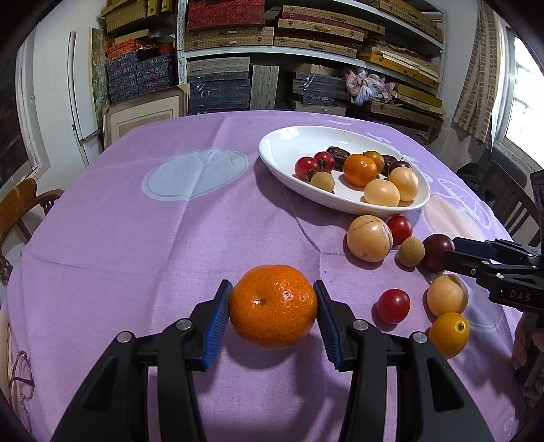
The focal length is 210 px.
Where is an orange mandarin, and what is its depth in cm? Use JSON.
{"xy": [273, 306], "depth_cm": 9.5}
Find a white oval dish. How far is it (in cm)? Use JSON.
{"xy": [272, 145], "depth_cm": 29.4}
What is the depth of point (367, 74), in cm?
101.9
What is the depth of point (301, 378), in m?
0.110
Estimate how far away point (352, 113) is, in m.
1.191
